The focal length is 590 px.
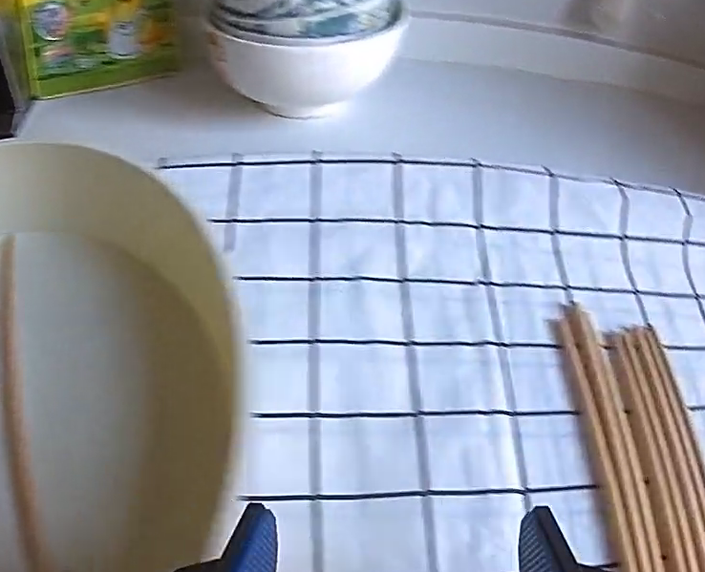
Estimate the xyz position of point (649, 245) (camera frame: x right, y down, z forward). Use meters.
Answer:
(0.188, -0.030, 0.340)

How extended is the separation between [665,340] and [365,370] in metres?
0.176

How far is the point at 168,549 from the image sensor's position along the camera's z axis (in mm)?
197

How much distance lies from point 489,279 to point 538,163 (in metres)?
0.128

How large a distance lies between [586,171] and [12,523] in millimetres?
411

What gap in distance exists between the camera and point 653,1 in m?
0.421

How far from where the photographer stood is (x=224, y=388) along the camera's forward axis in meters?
0.242

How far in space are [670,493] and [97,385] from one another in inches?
10.72

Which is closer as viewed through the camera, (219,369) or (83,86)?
(219,369)

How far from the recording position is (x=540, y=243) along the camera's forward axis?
33.6 centimetres

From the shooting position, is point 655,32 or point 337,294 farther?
point 655,32

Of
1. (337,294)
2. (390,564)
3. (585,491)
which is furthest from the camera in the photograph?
(337,294)

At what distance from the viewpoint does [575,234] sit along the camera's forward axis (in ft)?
1.117

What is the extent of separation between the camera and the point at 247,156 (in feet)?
1.137

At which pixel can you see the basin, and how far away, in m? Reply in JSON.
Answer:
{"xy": [209, 265], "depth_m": 0.221}

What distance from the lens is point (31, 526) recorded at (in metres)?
0.195

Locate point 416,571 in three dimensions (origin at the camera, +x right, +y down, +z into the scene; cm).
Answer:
(2.5, 11.6, 21.8)

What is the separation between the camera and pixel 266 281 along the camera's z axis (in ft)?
1.009
